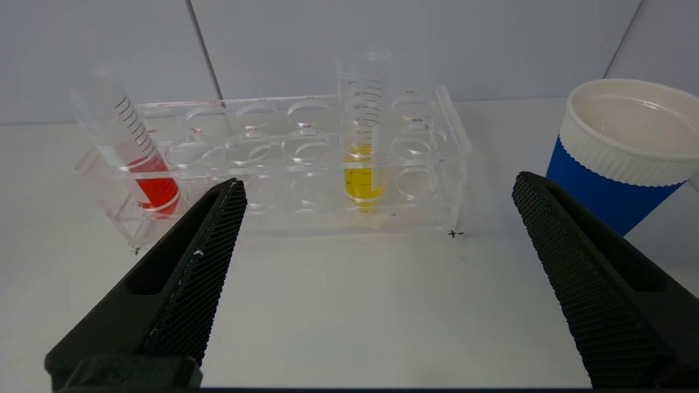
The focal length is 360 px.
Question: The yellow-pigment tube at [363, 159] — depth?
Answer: Approx. 21.5cm

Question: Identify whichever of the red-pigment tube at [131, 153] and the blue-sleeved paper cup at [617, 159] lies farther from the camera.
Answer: The red-pigment tube

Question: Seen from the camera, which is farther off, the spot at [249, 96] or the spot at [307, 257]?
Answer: The spot at [249, 96]

